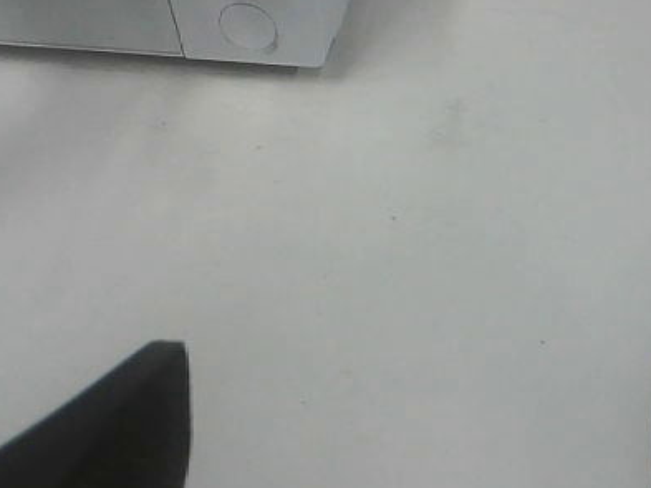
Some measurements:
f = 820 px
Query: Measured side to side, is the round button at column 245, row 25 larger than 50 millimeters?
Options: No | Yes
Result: No
